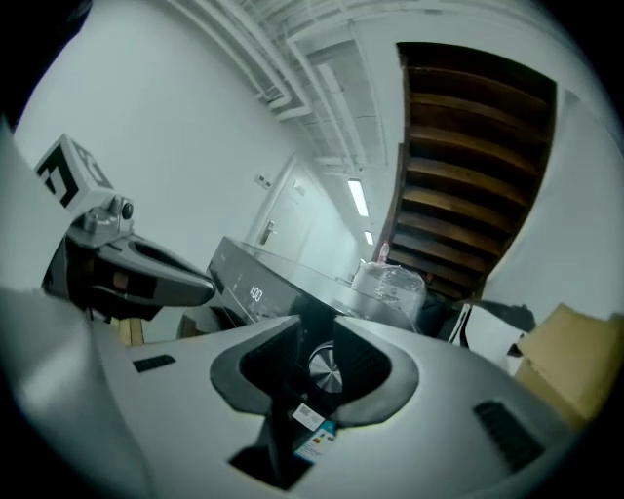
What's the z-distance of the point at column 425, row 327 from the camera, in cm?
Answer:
121.8 cm
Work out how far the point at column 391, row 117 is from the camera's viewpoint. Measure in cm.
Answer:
101.1 cm
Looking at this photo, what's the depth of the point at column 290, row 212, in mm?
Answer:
2068 mm
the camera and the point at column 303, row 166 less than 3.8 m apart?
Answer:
Yes
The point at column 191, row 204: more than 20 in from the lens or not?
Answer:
Yes
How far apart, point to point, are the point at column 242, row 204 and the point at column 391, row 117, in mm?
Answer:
1720 mm
